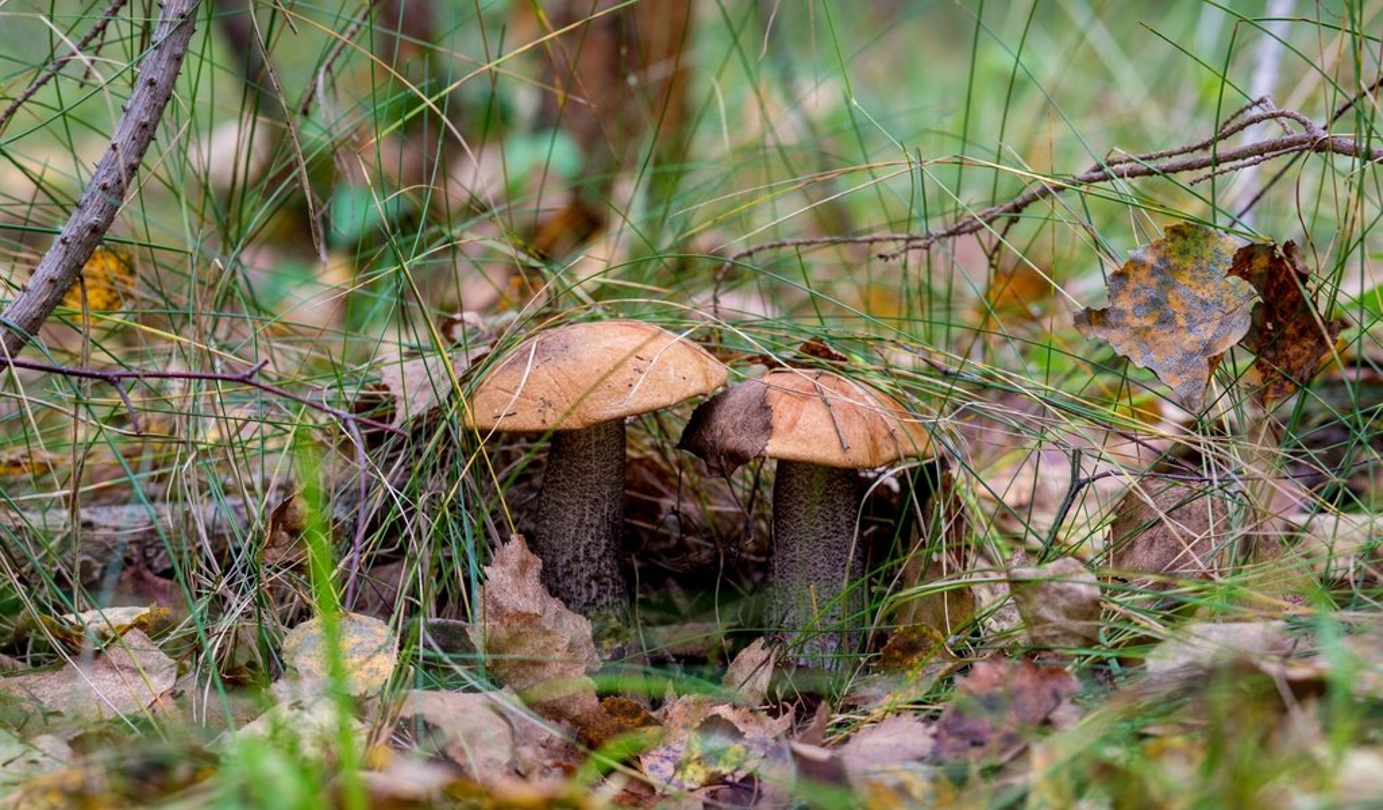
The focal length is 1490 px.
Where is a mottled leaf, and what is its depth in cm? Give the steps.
Location: (1175, 308)
Edges: (1150, 367), (1210, 230)
Size in pixels = sqrt((1210 - 1150)^2 + (367 - 230)^2) = 150 px
Physical size ≈ 4.7 cm
Depth = focal length * physical size / size in pixels = 1490 * 4.7 / 150 = 46.7 cm
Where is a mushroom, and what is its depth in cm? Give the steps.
Location: (588, 438)
Edges: (566, 602), (605, 321)
Size in pixels = sqrt((605 - 566)^2 + (602 - 321)^2) = 284 px
Physical size ≈ 8.8 cm
Depth = focal length * physical size / size in pixels = 1490 * 8.8 / 284 = 46.2 cm
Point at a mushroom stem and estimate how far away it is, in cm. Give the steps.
Location: (815, 560)
Edges: (812, 466), (817, 666)
Size in pixels = sqrt((817 - 812)^2 + (666 - 466)^2) = 200 px
Physical size ≈ 6.6 cm
Depth = focal length * physical size / size in pixels = 1490 * 6.6 / 200 = 49.2 cm
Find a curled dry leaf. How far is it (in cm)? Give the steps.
Location: (536, 640)
Edges: (496, 551), (585, 729)
Size in pixels = sqrt((585 - 496)^2 + (729 - 551)^2) = 199 px
Physical size ≈ 5.9 cm
Depth = focal length * physical size / size in pixels = 1490 * 5.9 / 199 = 44.2 cm
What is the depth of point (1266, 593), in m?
0.419
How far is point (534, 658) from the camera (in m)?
0.430
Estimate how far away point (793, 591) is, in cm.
49.9
